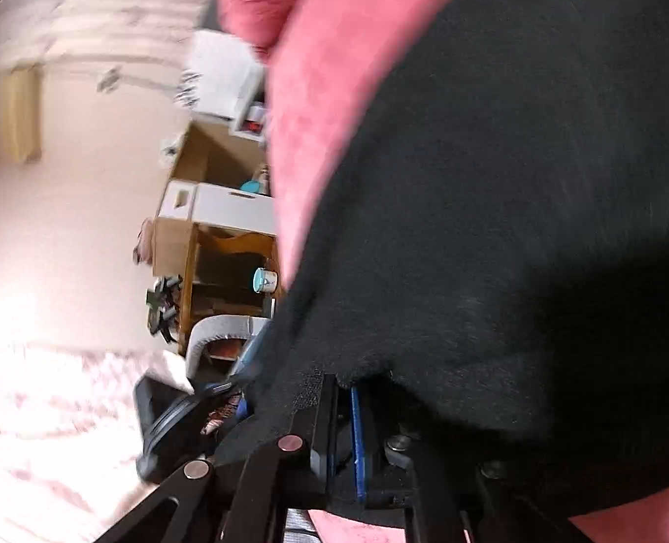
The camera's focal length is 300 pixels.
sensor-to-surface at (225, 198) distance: 148 cm.
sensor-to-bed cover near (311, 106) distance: 31 cm.
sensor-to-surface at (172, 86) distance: 147 cm.
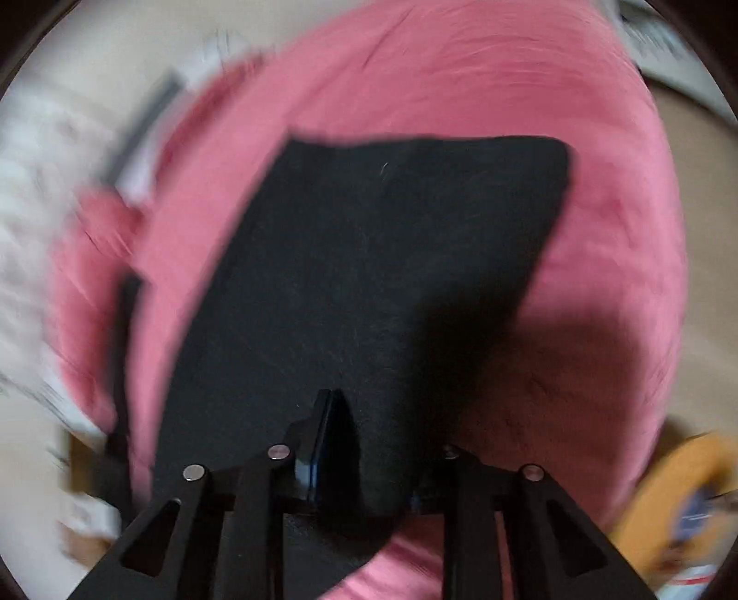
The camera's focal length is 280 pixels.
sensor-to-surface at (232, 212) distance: 27 cm.
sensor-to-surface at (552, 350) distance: 10 cm.
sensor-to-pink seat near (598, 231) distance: 9 cm.
